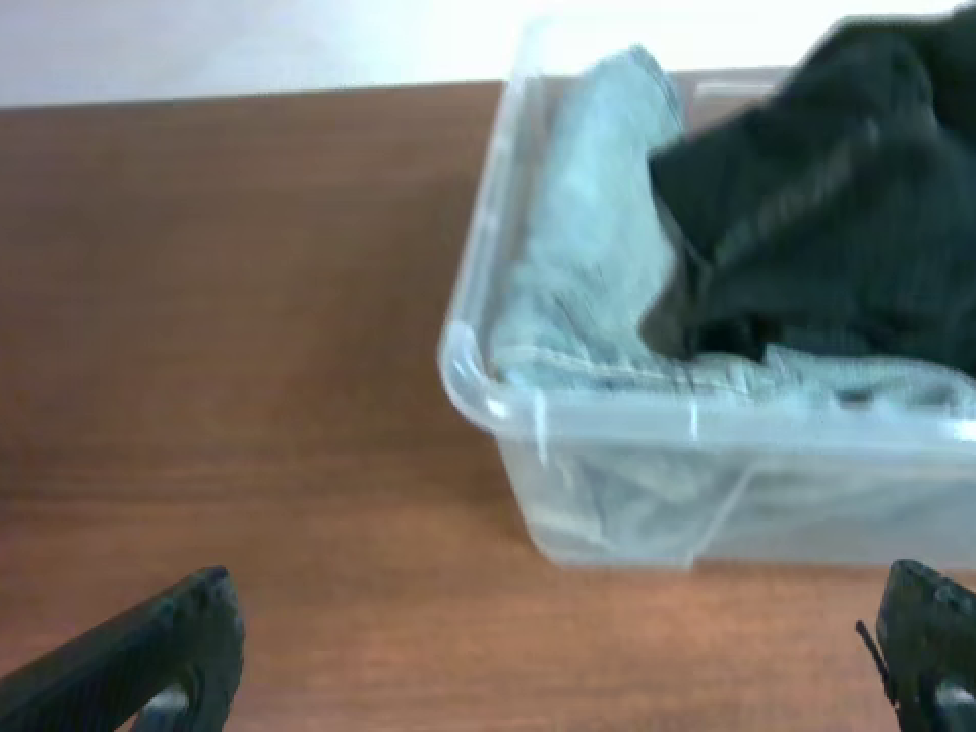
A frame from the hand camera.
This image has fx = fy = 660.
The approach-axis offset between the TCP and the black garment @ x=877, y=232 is 14.6 centimeters.
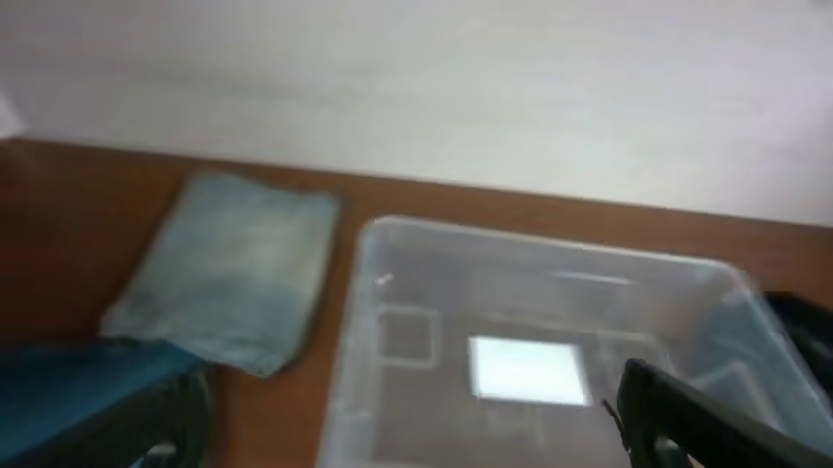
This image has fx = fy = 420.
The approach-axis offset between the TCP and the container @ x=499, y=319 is 33.6 centimeters.
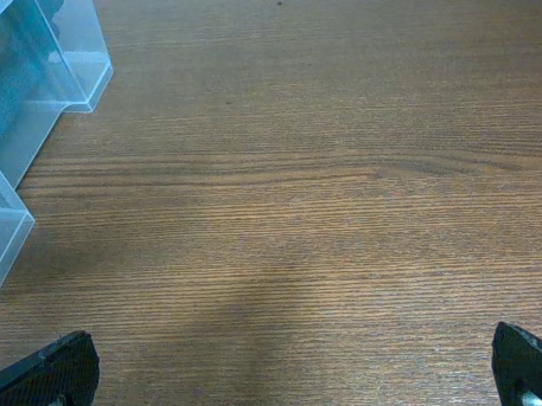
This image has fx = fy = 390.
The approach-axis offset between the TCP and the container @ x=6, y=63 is 19.4 centimeters.
